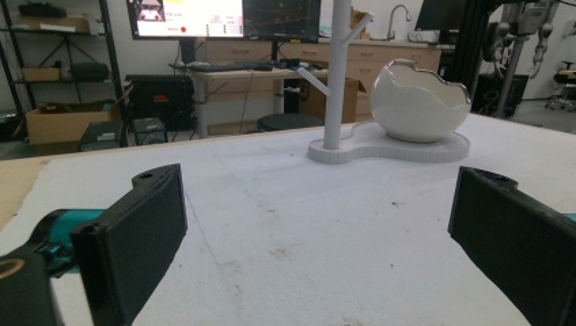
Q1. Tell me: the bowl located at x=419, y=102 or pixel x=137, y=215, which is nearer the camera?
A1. pixel x=137, y=215

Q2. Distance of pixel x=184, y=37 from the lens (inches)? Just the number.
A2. 60.7

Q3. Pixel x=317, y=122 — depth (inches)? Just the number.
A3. 51.8

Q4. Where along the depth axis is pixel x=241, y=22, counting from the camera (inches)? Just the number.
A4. 66.2

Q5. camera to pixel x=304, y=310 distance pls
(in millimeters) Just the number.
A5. 159

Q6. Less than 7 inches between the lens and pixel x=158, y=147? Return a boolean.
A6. false

